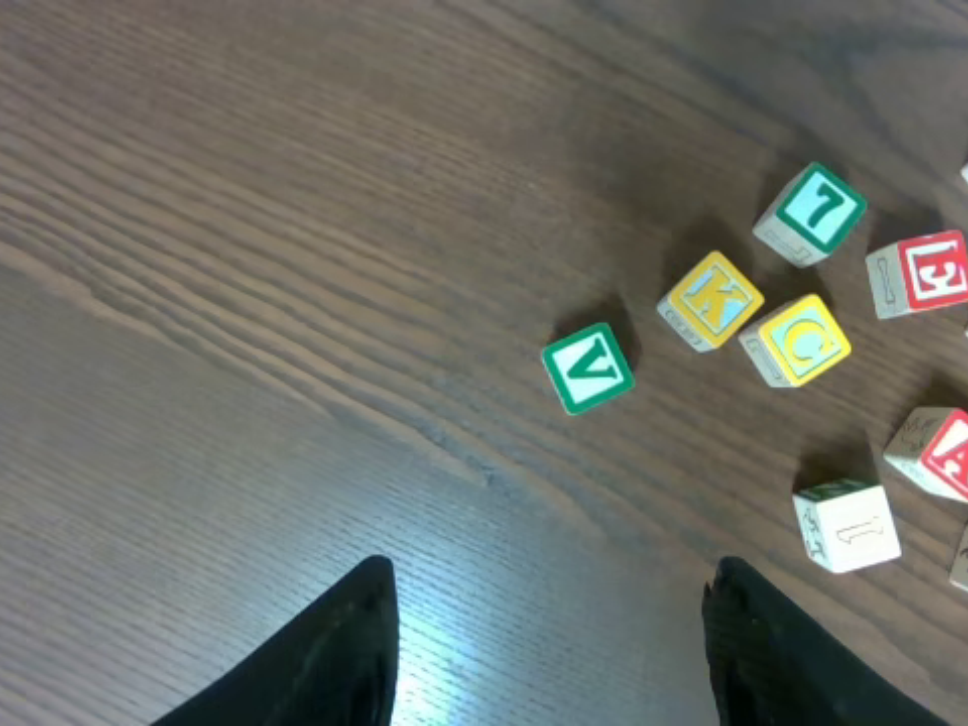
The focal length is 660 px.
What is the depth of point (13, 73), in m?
0.31
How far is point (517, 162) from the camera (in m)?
0.30
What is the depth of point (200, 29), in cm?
30.8
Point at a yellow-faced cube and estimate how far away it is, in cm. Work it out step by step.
Pixel: (795, 341)
Endpoints: (756, 368), (833, 319)
Apparent size = √((833 - 756)² + (368 - 319)²) = 91 px
Physical size ≈ 3.7 cm
Distance = focal length × physical size / apparent size = 660 × 3.7 / 91 = 26.8 cm
